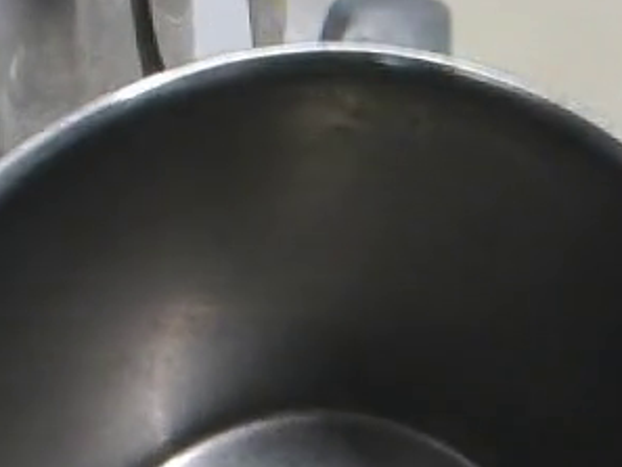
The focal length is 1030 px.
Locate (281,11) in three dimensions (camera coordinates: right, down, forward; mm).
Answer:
(-6, -48, 219)

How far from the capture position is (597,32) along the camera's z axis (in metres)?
0.335

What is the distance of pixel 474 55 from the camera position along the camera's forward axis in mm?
321

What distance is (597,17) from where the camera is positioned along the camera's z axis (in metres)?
0.343

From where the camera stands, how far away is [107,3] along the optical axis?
0.723ft

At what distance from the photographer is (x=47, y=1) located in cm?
21.3

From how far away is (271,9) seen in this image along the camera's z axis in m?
0.217

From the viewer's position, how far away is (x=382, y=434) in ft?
0.323

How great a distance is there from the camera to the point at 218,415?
0.394 feet

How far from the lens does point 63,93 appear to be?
229mm
